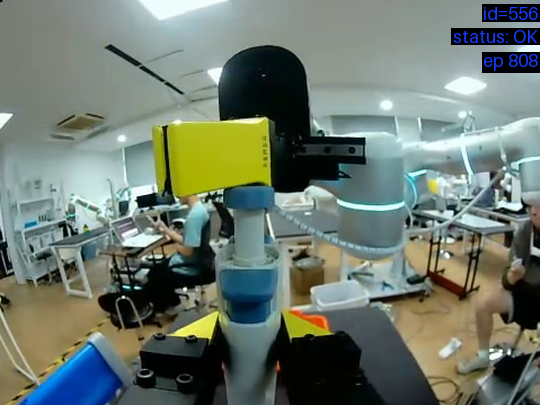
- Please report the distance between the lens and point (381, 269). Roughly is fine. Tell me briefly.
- Somewhere near 8 feet.
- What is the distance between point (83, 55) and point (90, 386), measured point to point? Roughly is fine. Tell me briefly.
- My estimate is 8 feet.
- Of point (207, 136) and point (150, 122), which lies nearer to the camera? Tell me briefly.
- That would be point (207, 136).
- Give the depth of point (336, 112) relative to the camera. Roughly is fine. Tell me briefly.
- The camera is 16 feet from point (336, 112).
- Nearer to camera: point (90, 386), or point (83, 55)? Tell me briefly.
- Point (90, 386), by the look of it.
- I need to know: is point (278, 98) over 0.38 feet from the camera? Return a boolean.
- True
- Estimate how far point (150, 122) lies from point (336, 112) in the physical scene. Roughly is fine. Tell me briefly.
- The distance is about 12 feet.
